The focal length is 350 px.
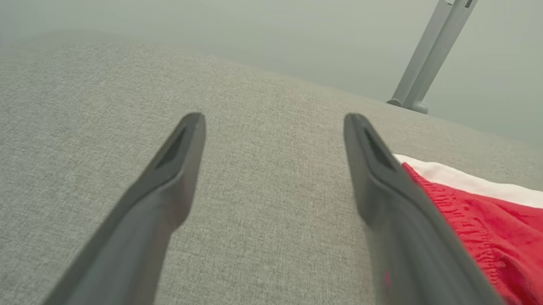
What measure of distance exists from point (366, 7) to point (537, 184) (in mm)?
422

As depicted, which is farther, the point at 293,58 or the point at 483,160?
the point at 293,58

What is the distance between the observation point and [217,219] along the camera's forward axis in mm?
223

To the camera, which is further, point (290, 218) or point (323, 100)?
point (323, 100)

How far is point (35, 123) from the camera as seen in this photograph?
0.247 m

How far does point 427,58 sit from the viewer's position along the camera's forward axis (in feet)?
2.247

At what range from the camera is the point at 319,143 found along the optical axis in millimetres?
312

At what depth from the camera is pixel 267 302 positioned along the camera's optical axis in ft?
0.635

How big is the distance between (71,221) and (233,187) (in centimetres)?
10.1

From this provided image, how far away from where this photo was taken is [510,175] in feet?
1.162

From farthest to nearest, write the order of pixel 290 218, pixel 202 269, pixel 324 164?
pixel 324 164 → pixel 290 218 → pixel 202 269

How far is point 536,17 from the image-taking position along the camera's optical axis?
2.036 ft

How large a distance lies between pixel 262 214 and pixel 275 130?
0.313 feet

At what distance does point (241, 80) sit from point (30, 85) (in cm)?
19.8

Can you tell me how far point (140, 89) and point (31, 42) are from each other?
0.492 ft

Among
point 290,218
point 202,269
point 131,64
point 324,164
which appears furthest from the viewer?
point 131,64

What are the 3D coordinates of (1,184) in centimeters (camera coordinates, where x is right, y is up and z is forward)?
(-16.3, -2.0, 20.4)

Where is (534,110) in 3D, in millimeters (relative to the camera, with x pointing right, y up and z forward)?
(566, 90, 732)

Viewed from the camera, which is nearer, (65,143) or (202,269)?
(202,269)

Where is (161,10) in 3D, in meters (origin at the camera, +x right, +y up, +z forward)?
(-0.221, 0.283, 0.657)

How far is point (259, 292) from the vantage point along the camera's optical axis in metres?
0.196

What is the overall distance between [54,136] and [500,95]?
0.807m

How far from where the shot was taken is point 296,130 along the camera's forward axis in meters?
0.317
